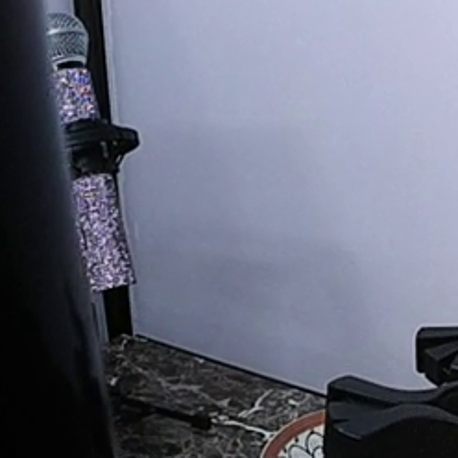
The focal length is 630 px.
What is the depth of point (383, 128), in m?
0.619
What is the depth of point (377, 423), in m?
0.247
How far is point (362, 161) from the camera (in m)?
0.646
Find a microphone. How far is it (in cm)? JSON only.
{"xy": [96, 144], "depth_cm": 48.6}
